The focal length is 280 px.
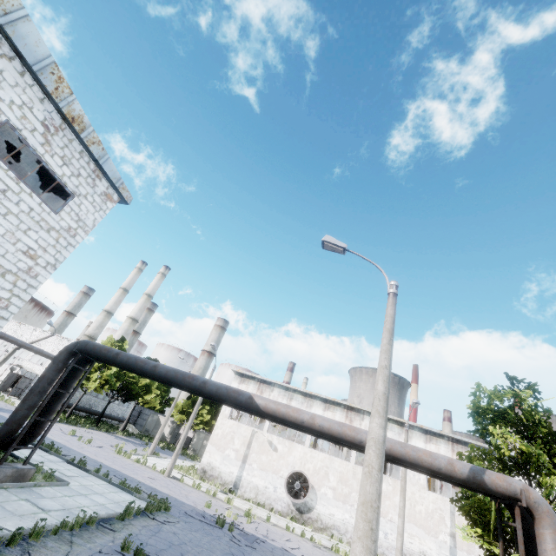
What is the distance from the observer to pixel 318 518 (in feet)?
73.5

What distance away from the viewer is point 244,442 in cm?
2611

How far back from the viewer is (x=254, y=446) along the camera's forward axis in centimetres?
2580

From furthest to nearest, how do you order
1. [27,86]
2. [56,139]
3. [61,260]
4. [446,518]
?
1. [446,518]
2. [61,260]
3. [56,139]
4. [27,86]

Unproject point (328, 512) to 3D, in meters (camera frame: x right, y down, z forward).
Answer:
(4.11, 19.02, 22.50)

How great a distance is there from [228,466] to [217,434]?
2.92 meters

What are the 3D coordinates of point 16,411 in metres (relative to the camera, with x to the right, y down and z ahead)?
(-9.87, 5.04, 10.51)

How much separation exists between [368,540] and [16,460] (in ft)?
53.6

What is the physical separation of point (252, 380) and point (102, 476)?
15.9 m

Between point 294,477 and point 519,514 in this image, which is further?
point 294,477

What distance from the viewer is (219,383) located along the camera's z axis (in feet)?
33.7

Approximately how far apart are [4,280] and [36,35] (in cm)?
762

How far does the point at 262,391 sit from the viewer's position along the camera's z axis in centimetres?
2856

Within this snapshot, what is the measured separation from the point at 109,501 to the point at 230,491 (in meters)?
15.1

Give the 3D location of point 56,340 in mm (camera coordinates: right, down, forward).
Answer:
(-29168, 8277, 36531)

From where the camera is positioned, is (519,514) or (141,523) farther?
(141,523)

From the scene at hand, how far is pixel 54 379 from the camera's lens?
37.4ft

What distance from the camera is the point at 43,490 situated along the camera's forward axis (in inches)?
425

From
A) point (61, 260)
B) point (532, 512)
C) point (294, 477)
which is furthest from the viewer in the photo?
point (294, 477)

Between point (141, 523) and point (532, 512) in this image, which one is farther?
point (141, 523)

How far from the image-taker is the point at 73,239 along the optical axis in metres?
10.9

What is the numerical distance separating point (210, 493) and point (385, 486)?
14.1m

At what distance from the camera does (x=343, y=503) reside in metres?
22.7
